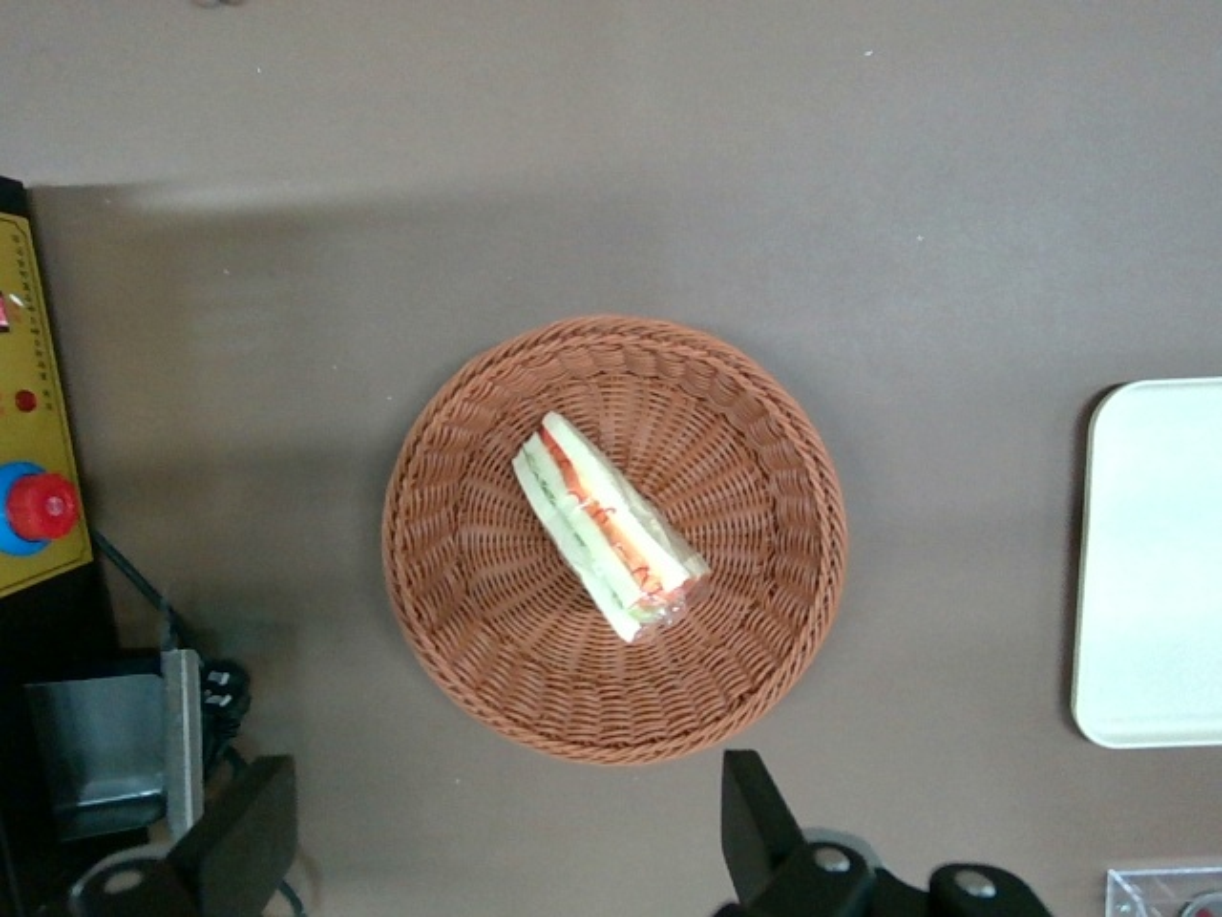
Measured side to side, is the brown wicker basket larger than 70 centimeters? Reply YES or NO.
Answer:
NO
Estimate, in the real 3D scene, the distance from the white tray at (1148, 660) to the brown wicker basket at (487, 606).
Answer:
About 47.3 centimeters
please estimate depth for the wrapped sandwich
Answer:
About 40.5 centimeters
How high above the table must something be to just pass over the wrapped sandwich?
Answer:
About 12.6 centimeters
